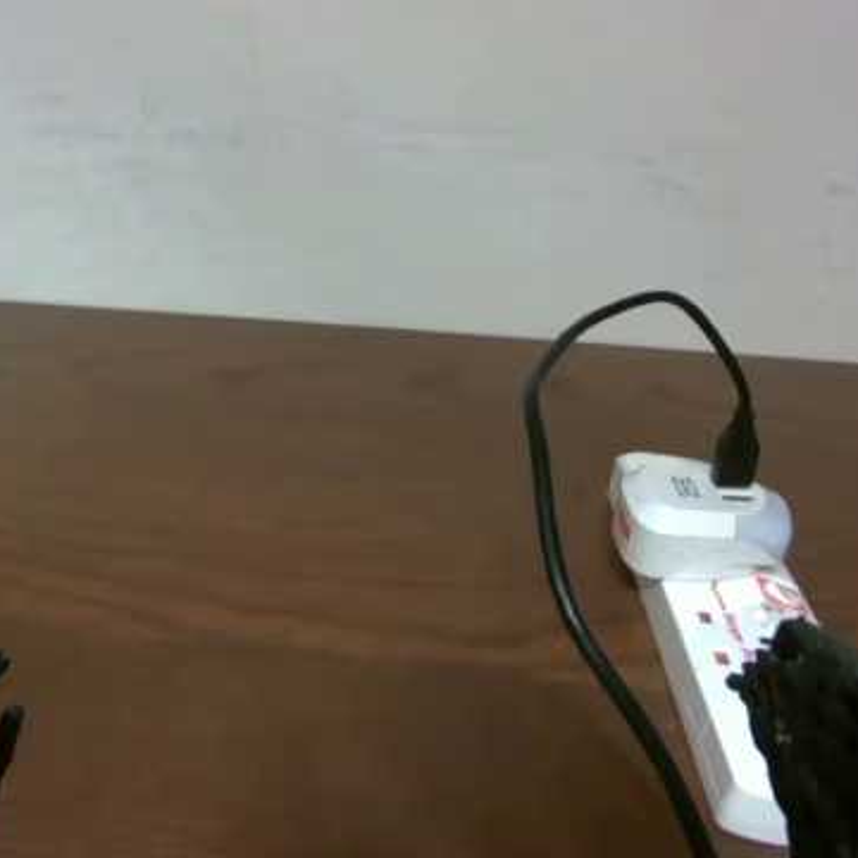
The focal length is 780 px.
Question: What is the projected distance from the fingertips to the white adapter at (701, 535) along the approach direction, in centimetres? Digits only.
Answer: 20.0

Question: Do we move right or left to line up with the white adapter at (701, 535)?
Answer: right

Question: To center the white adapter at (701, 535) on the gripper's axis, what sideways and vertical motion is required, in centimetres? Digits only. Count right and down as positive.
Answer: [14.2, 10.2]

